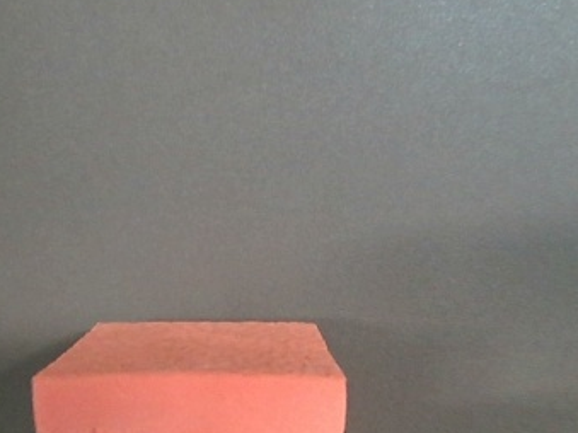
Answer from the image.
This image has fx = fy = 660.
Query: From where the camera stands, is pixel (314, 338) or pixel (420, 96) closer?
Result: pixel (314, 338)
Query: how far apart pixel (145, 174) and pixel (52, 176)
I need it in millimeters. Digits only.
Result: 29
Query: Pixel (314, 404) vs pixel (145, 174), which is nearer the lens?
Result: pixel (314, 404)
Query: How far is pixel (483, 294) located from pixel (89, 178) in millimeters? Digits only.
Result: 124
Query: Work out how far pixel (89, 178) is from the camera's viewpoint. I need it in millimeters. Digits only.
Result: 198
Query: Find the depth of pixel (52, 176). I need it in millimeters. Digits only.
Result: 198
